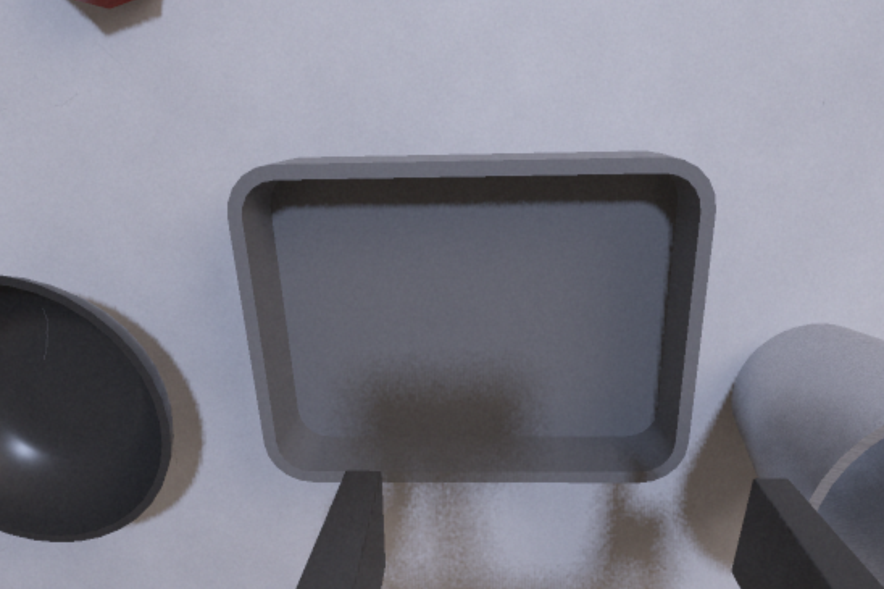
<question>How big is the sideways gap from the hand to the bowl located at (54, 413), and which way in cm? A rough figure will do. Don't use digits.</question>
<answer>Eighteen centimetres left</answer>
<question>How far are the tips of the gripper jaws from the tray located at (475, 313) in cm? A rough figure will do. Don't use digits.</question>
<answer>Eleven centimetres</answer>
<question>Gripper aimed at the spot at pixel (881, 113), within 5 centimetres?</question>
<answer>No</answer>
